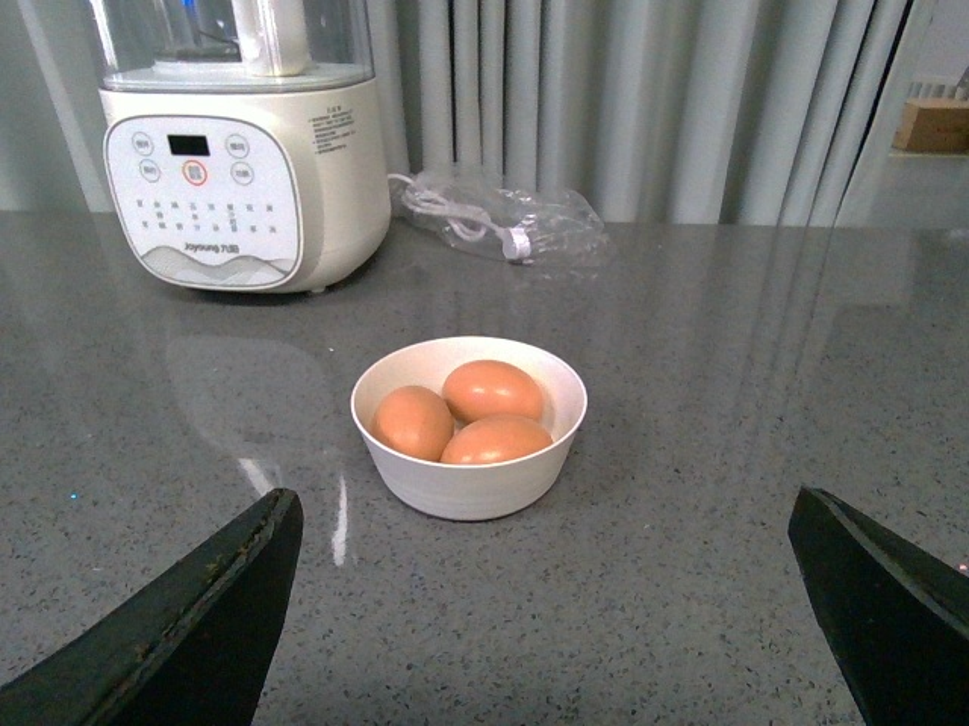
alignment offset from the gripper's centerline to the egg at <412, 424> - left 45 millimeters, down 103 millimeters
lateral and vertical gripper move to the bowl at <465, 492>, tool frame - left 18 millimeters, down 115 millimeters
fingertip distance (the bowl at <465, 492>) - 177 millimeters
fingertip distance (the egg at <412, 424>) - 203 millimeters
